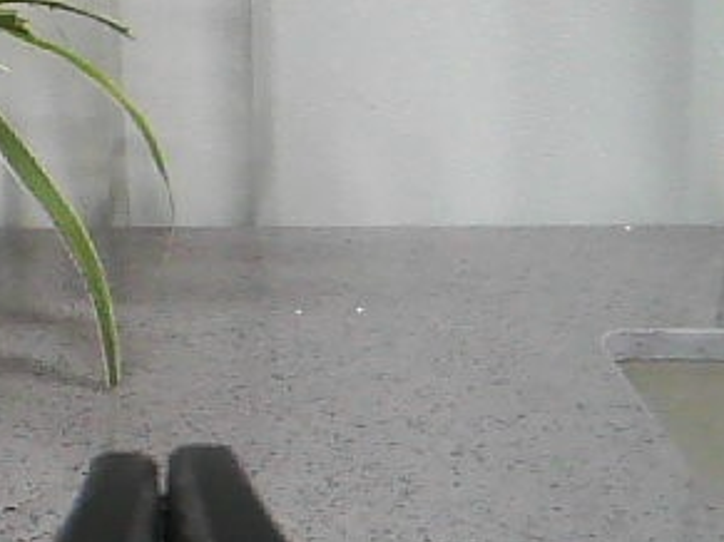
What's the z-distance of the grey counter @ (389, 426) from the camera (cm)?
49.4 cm

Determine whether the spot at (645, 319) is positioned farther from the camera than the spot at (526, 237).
no

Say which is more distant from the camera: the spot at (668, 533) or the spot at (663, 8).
the spot at (663, 8)

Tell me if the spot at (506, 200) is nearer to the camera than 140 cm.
yes

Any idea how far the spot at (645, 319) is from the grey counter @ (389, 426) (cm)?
18.2 cm

